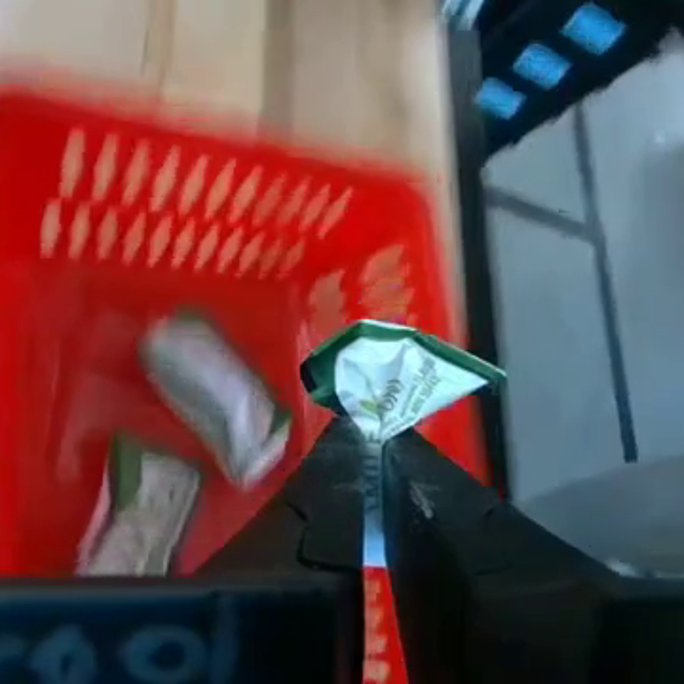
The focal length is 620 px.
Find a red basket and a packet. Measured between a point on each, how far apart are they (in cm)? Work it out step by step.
Red basket: pixel (145, 217), depth ≈ 15.5 cm
Packet: pixel (215, 392), depth ≈ 16.7 cm
Difference in the image plane ≈ 4.8 cm
Depth difference = 16.7 - 15.5 = 1.2 cm
Straight-line distance = √(difference in the image plane² + depth difference²) = √(4.8² + 1.2²) = 4.9 cm
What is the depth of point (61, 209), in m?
0.146
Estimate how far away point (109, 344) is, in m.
0.164
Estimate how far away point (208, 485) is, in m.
0.168
